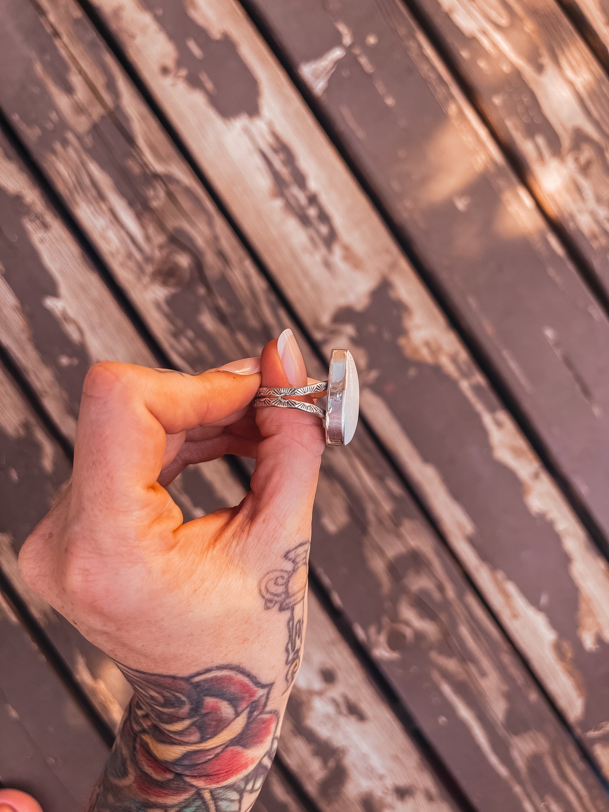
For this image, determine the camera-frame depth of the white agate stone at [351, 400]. I'd say 16.2 centimeters.
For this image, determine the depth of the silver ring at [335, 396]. I'd say 15.6 centimeters.
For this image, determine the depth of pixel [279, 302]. I'd say 21.7 centimeters.
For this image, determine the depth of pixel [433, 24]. I'd say 21.2 centimeters.
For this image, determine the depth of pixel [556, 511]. I'd say 22.5 centimeters.
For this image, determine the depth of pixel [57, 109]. I'd say 21.0 centimeters.
